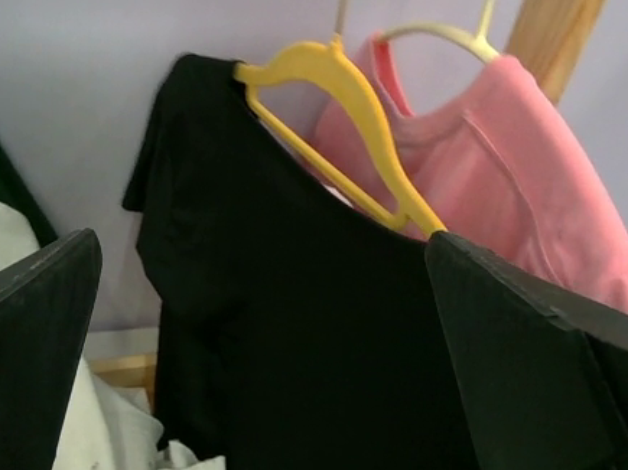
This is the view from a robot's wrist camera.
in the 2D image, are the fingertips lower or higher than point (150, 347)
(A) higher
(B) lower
A
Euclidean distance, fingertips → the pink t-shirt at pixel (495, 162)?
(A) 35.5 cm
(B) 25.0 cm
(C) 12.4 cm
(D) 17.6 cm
D
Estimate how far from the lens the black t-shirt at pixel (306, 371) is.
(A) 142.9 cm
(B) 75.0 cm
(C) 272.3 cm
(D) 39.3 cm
D
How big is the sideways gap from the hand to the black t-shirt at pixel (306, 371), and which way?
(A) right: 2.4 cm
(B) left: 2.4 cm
A
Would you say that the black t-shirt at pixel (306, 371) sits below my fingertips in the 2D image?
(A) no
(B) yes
B
